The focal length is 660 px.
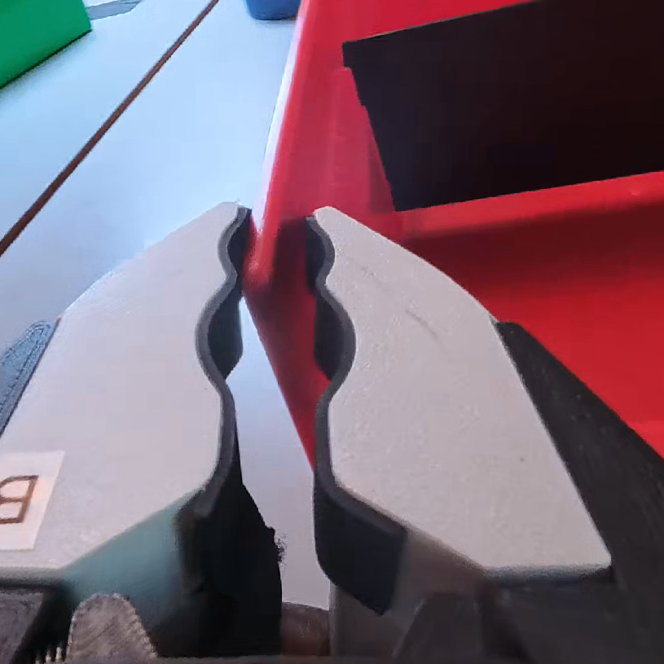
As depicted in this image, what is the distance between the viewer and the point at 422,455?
82 millimetres

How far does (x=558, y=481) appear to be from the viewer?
79 mm

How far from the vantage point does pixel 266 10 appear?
1.583ft

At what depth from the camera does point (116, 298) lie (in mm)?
106

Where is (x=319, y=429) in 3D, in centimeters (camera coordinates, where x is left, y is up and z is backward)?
(0.2, -1.2, -8.4)

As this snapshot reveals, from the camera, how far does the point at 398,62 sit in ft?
0.702

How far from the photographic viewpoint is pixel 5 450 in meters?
0.079

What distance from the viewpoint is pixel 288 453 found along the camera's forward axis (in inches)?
8.31

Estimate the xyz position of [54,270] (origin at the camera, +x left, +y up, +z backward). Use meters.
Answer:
(0.140, 0.032, -0.315)

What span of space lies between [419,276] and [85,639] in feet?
0.254

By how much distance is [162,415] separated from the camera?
85 mm

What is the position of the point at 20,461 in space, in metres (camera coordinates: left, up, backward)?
(0.038, -0.015, -0.078)

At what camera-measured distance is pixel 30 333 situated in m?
0.100
